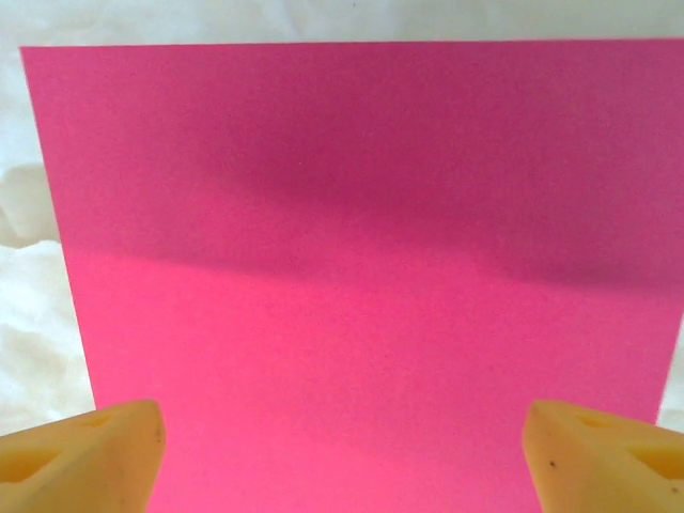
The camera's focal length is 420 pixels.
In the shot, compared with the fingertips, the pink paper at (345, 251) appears higher.
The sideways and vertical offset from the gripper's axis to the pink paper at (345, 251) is 1 mm right and 21 mm up.
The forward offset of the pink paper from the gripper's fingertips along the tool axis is 45 mm.
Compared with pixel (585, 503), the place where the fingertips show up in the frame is higher.
